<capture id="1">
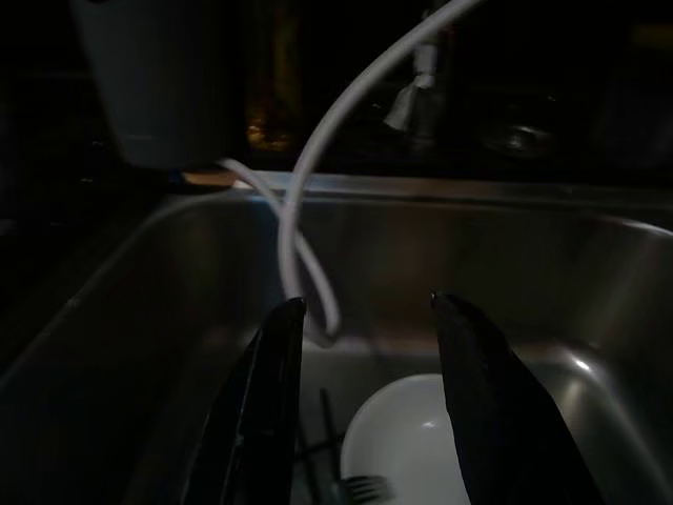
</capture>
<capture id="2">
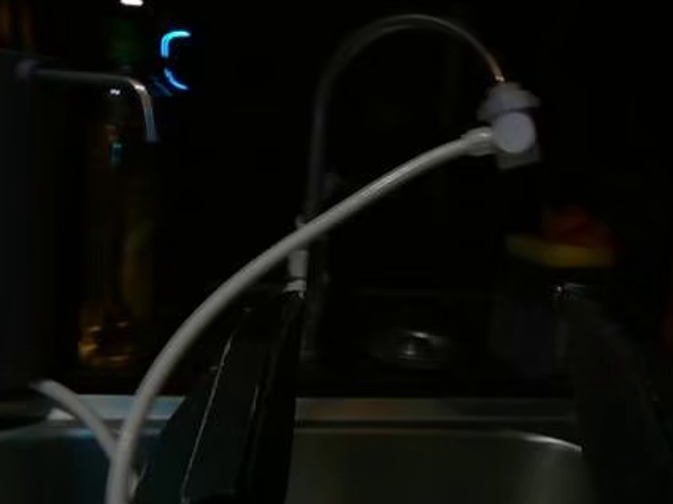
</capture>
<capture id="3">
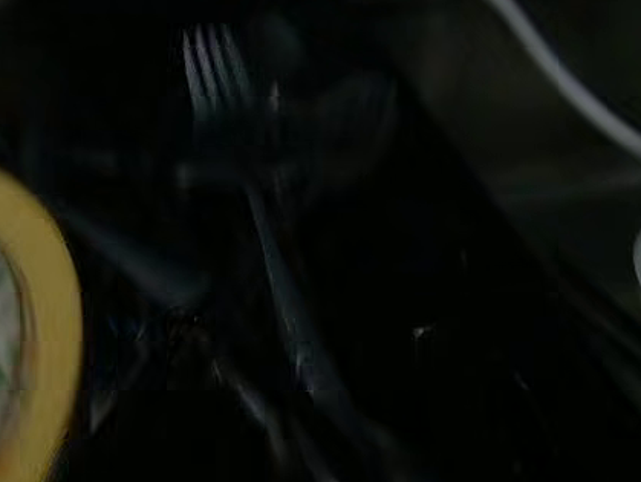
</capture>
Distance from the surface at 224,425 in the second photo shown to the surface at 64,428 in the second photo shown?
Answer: ~46.6 cm
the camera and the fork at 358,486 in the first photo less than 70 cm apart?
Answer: yes
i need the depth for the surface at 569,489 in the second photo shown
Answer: ~50.2 cm
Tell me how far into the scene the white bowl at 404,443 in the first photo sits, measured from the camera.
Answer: ~39.0 cm
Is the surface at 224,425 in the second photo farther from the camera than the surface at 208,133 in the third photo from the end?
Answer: no
